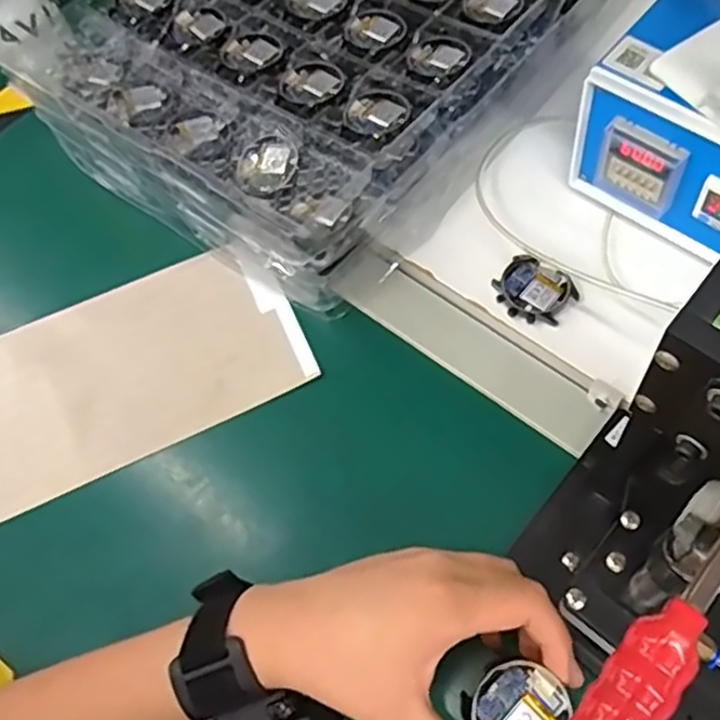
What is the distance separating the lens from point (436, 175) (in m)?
0.480

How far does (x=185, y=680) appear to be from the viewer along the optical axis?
324 mm

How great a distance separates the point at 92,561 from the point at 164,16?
39.4 cm

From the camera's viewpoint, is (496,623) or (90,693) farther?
(90,693)

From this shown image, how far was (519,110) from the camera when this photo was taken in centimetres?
51.5

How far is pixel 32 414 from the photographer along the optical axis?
19.07 inches

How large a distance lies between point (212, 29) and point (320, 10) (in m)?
0.082

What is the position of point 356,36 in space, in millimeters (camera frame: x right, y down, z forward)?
(1, -237, 515)

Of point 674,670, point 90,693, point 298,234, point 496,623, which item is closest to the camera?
point 674,670

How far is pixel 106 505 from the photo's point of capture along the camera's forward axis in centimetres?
45.1

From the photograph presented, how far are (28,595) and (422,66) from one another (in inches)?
16.31

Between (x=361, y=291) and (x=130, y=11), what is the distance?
0.287 metres

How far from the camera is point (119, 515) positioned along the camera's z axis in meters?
0.447

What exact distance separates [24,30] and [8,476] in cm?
33.1

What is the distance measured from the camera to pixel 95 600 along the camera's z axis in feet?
1.414

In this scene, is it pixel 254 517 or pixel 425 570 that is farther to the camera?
pixel 254 517

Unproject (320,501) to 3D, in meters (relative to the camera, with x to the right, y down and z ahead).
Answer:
(-0.020, 0.087, 0.448)

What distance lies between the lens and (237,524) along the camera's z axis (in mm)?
441

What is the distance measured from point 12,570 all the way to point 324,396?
20.3 cm

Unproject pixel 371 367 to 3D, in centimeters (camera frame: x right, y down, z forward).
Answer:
(1.1, 0.4, 46.6)

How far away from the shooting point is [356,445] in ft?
1.486

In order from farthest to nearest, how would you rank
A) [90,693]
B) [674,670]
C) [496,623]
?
[90,693] → [496,623] → [674,670]

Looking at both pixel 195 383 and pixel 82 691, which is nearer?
pixel 82 691
